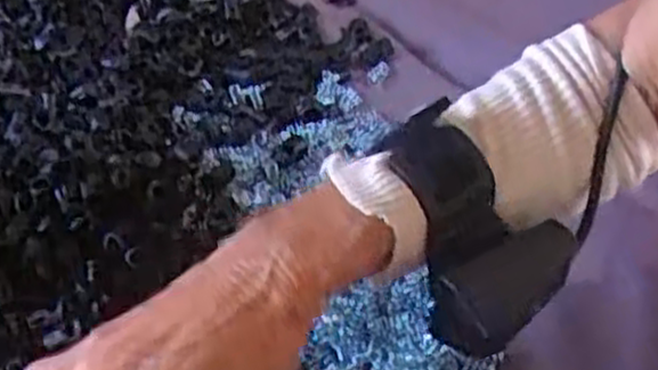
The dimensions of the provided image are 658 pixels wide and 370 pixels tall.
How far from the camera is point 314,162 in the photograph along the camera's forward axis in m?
0.492

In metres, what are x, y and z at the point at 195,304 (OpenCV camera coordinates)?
(-0.049, 0.044, 0.312)

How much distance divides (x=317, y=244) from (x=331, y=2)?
12.32 inches

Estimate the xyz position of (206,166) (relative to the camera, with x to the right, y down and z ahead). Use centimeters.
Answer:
(-7.0, -1.1, 48.4)

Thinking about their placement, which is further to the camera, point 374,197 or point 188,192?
point 188,192

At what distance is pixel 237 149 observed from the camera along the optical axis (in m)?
0.500

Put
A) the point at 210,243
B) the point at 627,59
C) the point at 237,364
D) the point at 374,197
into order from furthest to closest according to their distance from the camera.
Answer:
the point at 210,243, the point at 627,59, the point at 374,197, the point at 237,364

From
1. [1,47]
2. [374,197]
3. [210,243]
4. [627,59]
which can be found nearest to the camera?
[374,197]

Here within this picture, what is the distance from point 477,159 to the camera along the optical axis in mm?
360

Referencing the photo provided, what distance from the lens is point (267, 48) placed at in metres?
0.566

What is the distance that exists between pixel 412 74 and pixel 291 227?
25.8 centimetres

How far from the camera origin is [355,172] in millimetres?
356

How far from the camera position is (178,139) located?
0.496m

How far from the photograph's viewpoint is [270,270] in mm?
315

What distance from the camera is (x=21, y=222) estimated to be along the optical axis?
419 mm

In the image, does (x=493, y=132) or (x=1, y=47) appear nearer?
(x=493, y=132)

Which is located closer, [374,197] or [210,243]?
[374,197]

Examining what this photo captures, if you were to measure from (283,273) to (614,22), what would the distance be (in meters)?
0.193

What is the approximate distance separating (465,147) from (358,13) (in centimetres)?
24.9

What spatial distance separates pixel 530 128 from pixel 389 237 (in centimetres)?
8.5

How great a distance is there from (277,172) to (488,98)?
15.3cm

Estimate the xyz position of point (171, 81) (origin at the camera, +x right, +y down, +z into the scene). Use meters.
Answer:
(-0.101, -0.066, 0.537)

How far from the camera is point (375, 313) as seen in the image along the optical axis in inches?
16.61
